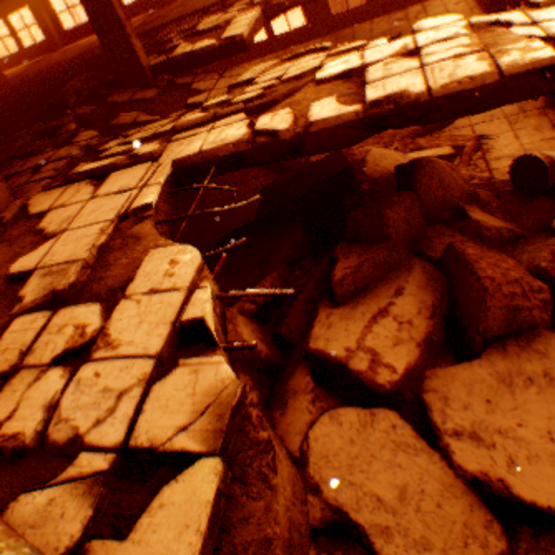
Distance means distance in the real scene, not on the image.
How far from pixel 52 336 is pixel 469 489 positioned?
3382 mm

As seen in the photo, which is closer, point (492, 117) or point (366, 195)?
point (366, 195)

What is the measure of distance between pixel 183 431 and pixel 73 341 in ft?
4.03

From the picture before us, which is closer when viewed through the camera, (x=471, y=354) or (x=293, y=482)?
(x=293, y=482)

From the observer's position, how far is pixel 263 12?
35.0 ft

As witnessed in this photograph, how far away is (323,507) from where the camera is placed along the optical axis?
4.58m

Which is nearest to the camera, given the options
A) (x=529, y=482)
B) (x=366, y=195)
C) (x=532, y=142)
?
(x=529, y=482)

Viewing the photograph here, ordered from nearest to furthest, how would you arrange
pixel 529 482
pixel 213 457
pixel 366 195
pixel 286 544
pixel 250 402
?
pixel 286 544, pixel 213 457, pixel 250 402, pixel 529 482, pixel 366 195

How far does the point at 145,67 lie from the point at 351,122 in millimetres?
6316

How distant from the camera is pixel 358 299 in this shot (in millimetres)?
5695

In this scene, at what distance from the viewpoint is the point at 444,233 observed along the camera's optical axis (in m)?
6.67

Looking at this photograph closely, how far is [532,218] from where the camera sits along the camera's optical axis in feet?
23.0

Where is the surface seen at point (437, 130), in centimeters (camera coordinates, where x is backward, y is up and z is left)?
(-1001, 280, -295)

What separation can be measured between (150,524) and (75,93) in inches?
395

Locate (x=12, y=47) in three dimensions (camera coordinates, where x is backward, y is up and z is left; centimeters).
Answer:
(-5641, 2729, 3155)

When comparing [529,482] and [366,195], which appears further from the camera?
[366,195]

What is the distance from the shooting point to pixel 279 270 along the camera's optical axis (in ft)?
21.9

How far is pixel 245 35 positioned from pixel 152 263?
6.88 m

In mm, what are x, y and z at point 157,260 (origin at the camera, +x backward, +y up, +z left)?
(-3871, 145, 898)

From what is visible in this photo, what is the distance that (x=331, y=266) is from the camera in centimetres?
622

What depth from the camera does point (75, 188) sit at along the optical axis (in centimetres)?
561

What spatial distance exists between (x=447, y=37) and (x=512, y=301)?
104 inches

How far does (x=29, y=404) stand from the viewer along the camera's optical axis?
3.08 m
